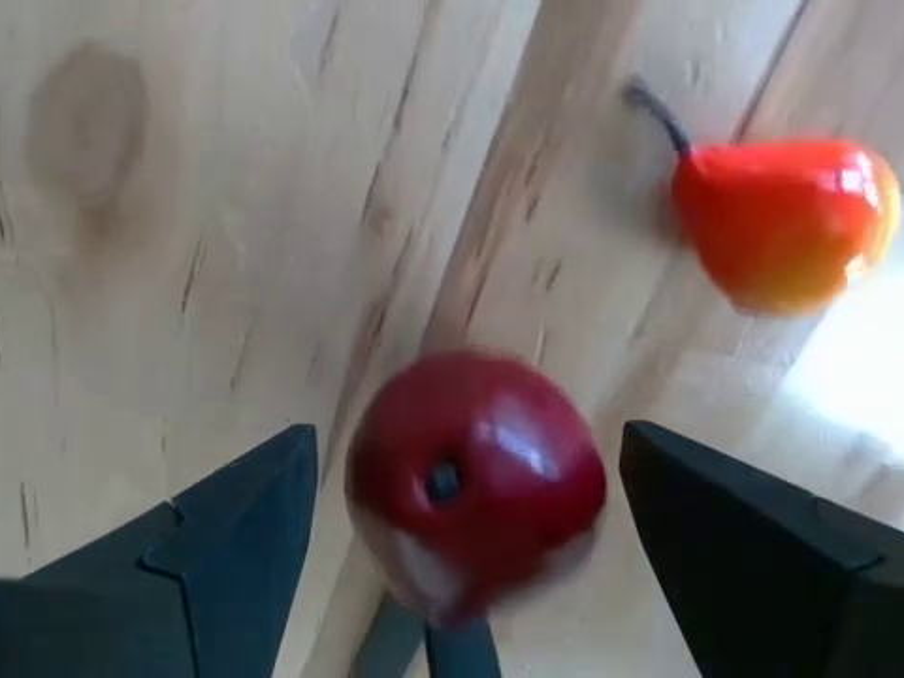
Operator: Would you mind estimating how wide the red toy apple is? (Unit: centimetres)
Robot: approximately 4.1 cm
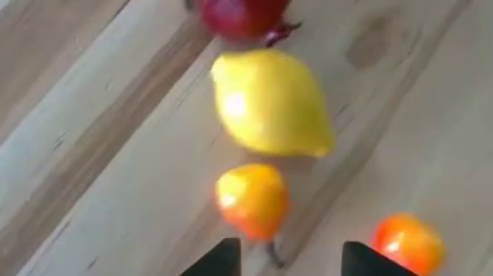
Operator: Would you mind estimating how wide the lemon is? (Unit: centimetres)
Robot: approximately 4.8 cm
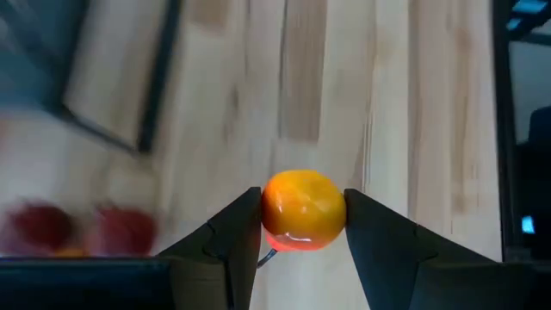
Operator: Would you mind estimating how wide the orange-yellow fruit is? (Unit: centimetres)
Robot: approximately 2.8 cm
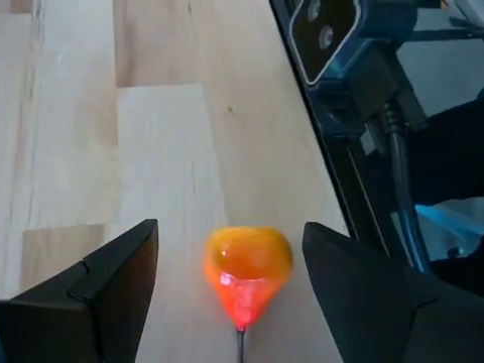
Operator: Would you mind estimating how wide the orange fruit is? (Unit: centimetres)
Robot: approximately 2.8 cm
